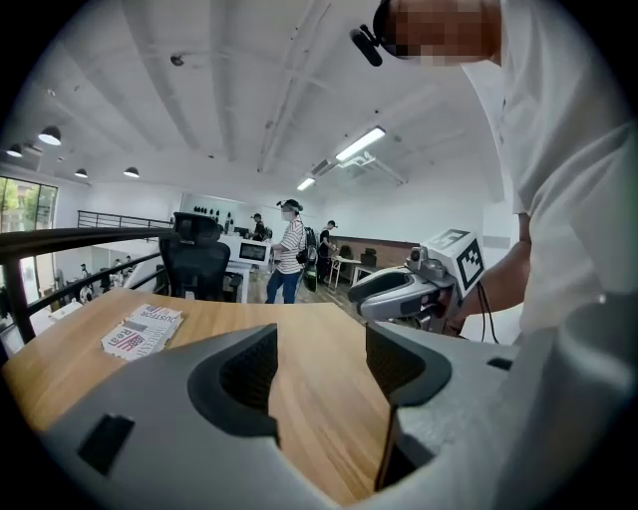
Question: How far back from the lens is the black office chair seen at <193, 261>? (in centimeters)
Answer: 78.5 centimeters

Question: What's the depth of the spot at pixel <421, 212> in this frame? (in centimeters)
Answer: 255.9 centimeters

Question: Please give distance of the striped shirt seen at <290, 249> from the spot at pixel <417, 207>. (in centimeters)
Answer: 259.1 centimeters

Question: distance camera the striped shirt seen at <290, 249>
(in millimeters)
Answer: 1671 millimeters

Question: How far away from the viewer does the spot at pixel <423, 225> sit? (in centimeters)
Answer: 252.0 centimeters

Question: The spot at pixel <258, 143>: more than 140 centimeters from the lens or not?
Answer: Yes

